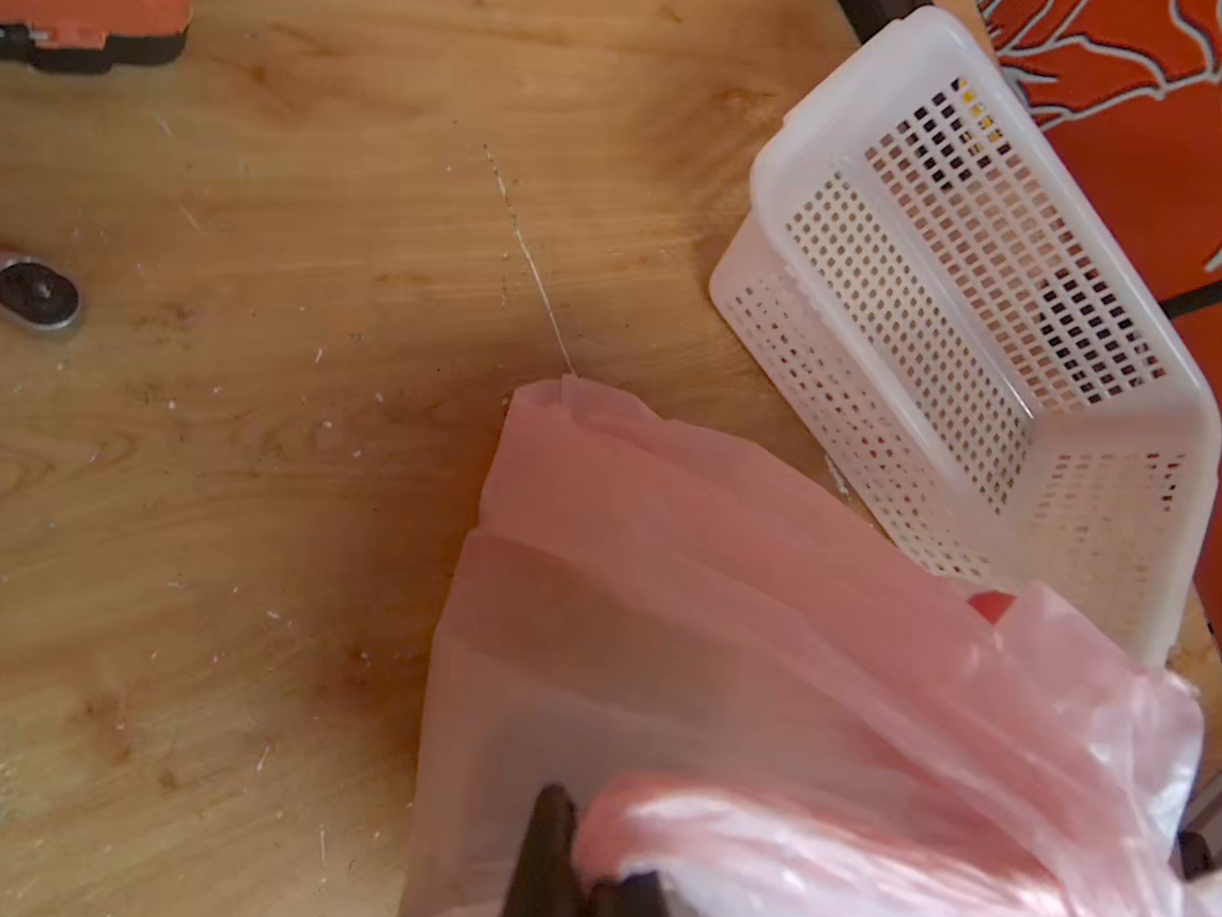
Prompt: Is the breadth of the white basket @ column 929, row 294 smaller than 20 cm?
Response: no

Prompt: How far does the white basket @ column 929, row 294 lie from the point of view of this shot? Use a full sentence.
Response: The white basket @ column 929, row 294 sits 55.4 cm from the camera.

